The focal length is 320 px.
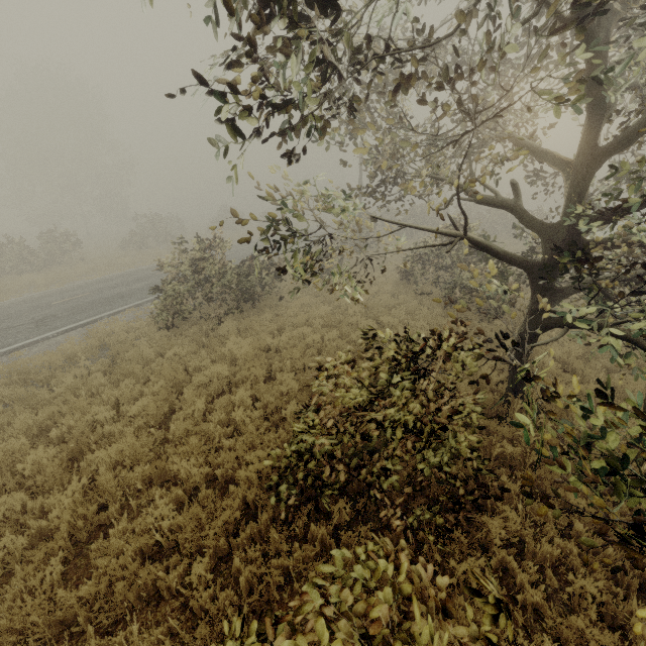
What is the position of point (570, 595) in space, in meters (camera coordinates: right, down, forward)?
(3.10, 3.41, 4.05)

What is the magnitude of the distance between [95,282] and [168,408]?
15892 mm

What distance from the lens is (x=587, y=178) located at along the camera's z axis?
16.6 ft

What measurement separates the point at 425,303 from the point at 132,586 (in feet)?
40.2

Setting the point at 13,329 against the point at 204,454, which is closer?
the point at 204,454

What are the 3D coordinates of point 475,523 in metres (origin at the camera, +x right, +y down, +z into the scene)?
(2.22, 2.90, 4.68)

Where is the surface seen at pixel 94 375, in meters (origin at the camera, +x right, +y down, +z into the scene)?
(-6.39, 1.48, 9.02)

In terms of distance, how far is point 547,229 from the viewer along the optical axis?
5555mm

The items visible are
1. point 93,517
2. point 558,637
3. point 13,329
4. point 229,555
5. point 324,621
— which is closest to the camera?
point 324,621

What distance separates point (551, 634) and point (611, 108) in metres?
7.23

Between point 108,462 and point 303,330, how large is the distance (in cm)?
617

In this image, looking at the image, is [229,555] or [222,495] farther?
[222,495]

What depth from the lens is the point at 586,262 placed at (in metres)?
4.18

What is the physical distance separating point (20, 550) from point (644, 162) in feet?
30.5

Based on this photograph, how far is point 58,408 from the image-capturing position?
24.0 feet

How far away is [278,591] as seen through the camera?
159 inches

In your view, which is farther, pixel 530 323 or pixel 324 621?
pixel 530 323

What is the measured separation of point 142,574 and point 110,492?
1948 mm

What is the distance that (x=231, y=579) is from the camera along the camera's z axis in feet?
14.3

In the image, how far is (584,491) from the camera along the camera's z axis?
3254 mm

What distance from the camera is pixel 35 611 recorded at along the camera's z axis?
3727mm

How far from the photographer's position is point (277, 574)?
3949 mm

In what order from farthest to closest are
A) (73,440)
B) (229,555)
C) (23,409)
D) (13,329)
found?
(13,329), (23,409), (73,440), (229,555)
